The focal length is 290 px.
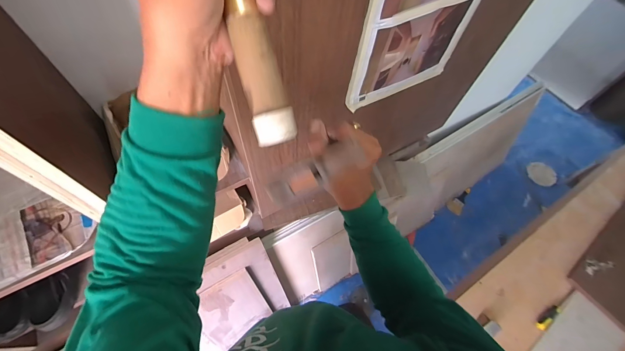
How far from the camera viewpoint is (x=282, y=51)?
0.44 meters

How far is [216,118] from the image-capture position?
268mm

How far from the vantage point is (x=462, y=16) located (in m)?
0.61

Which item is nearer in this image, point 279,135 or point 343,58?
point 279,135

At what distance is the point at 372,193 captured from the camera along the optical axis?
0.46 m

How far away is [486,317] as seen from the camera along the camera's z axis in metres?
0.94

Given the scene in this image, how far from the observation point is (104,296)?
10.42 inches

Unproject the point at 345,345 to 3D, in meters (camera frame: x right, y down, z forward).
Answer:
(0.036, 0.190, 0.320)

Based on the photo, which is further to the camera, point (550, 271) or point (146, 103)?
point (550, 271)

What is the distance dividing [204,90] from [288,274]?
1292mm

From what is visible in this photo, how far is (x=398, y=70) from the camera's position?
2.108 ft

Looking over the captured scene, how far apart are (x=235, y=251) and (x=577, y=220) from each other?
4.599 ft

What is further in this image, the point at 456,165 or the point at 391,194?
the point at 456,165

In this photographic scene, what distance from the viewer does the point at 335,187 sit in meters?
0.42

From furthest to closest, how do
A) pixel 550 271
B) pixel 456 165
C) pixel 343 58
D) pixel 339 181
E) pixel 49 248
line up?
pixel 456 165
pixel 550 271
pixel 49 248
pixel 343 58
pixel 339 181

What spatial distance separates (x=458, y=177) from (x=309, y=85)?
1.61 meters

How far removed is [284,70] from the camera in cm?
47.4

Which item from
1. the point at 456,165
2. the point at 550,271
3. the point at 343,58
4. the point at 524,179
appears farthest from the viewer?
the point at 524,179

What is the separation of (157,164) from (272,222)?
80.2cm

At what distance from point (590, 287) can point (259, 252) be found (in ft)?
4.03

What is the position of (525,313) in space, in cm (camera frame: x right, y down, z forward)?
(70.2, 45.6, 94.5)

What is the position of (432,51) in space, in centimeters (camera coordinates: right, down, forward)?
(27.1, -28.1, 64.7)

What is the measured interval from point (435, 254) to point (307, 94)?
4.923 ft
